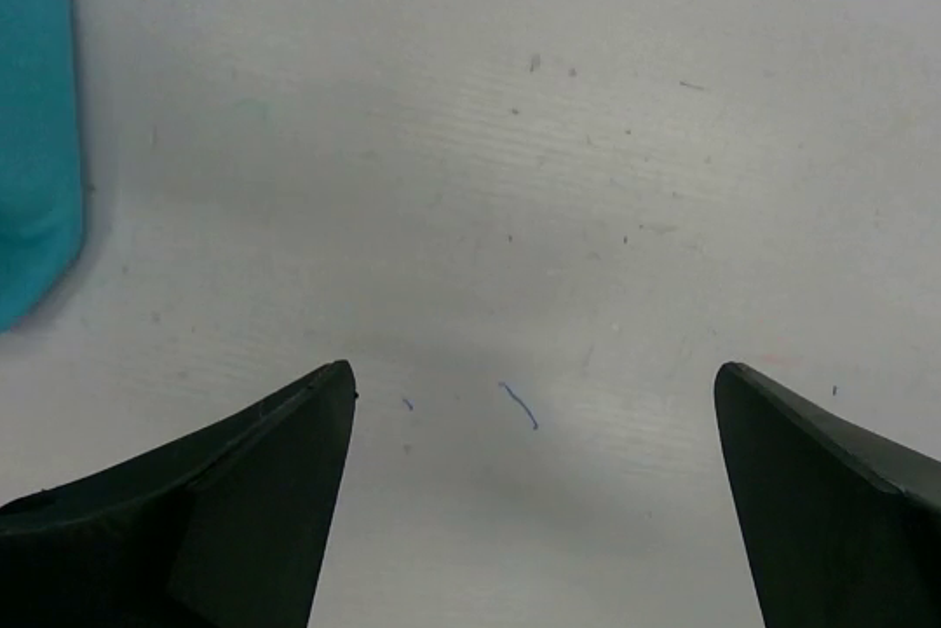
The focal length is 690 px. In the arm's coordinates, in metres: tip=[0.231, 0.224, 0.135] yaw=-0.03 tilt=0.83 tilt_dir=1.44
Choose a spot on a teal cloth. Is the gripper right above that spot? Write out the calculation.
Teal cloth: pixel (25, 149)
Where the gripper would land: (503, 328)
Error right in the image ≈ -0.167 m
Error up in the image ≈ 0.066 m
Image right, in the arm's axes = (cos(yaw), sin(yaw)) = (cos(-0.03), sin(-0.03)) = (1.000, -0.030)
Image up, in the arm's axes = (-sin(yaw), cos(yaw)) = (0.030, 1.000)
Move = error right · image right + error up · image up = -0.167 · (1.000, -0.030) + 0.066 · (0.030, 1.000) = (-0.165, 0.071) m
New position = tip + move = (0.231, 0.224) + (-0.165, 0.071) = (0.066, 0.295) m
Distance to move = √((-0.165)² + 0.071²) = 0.180 m
Lined up (within 0.02 m)? 0.180 ≥ 0.02, so no
